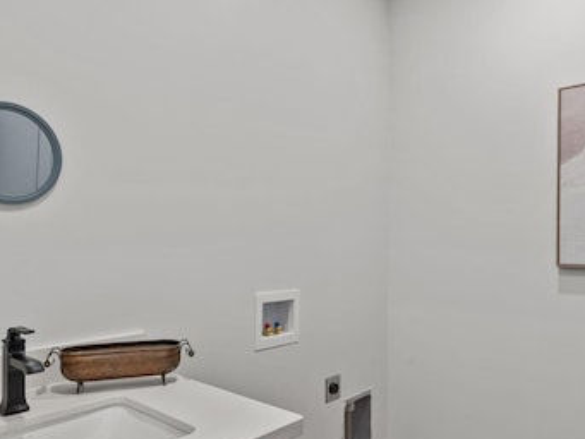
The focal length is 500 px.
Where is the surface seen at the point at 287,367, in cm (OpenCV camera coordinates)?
(-2, 60, 196)

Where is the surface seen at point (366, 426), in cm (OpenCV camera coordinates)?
(36, 103, 240)

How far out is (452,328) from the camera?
234 cm

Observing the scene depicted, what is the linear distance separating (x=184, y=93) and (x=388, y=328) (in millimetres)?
1577

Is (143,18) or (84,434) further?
(143,18)

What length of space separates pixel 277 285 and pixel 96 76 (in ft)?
3.16

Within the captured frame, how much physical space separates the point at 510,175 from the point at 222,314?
54.4 inches

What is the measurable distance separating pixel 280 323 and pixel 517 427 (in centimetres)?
115

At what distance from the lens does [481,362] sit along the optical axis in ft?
7.36

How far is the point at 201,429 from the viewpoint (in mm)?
1017

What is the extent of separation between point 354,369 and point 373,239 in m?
0.64

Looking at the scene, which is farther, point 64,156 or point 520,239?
point 520,239

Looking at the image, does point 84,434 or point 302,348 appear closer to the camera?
point 84,434

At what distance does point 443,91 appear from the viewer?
2.43 metres

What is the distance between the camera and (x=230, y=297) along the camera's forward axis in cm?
175

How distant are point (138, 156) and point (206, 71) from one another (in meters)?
0.41

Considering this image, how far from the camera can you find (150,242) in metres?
1.52

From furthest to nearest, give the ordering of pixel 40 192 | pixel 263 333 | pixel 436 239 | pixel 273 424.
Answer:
pixel 436 239 → pixel 263 333 → pixel 40 192 → pixel 273 424

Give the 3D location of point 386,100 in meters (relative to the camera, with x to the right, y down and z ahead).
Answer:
(0.48, -0.60, 2.60)

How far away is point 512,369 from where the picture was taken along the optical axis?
7.08 ft

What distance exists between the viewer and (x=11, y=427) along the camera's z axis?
101cm

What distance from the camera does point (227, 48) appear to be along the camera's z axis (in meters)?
1.79

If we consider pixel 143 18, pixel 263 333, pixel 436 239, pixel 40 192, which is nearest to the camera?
pixel 40 192
